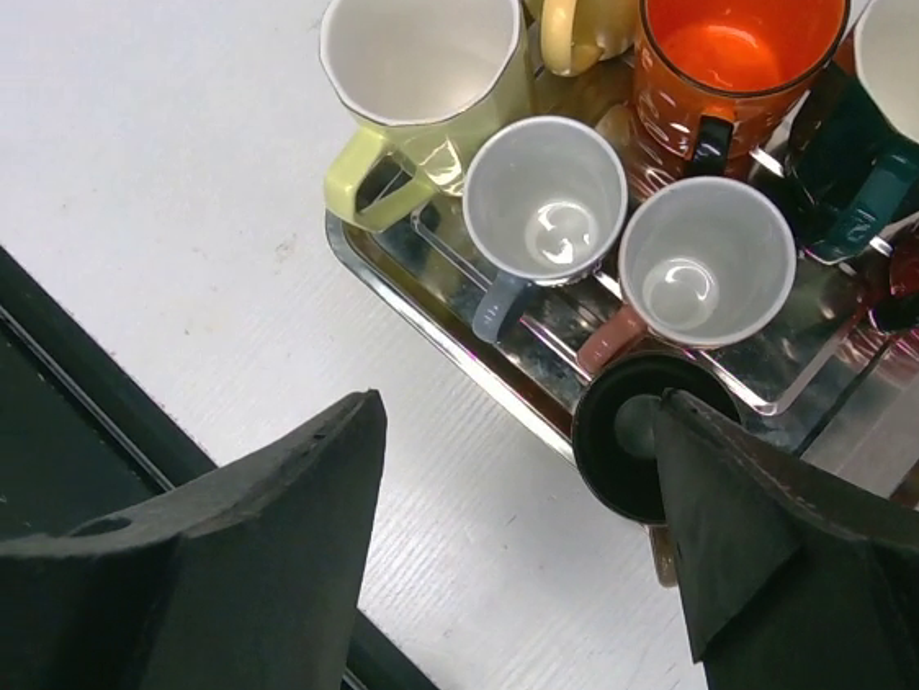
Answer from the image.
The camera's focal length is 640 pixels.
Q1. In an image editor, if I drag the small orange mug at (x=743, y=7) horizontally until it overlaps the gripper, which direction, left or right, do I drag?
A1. Left

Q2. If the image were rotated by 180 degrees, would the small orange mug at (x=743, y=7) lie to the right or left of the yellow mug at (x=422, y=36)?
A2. Left

